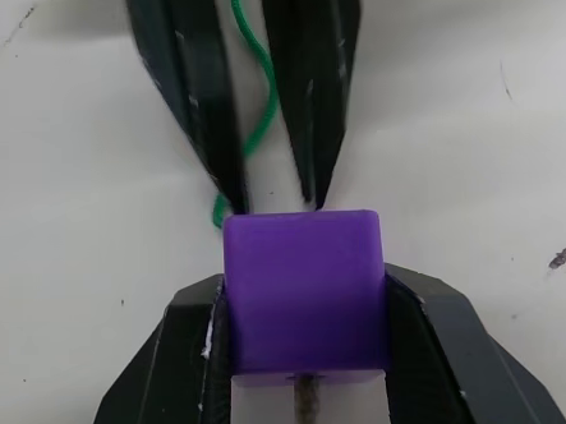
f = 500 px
> What's the minimum gripper opening that fits around the purple block in m?
Approx. 0.027 m.
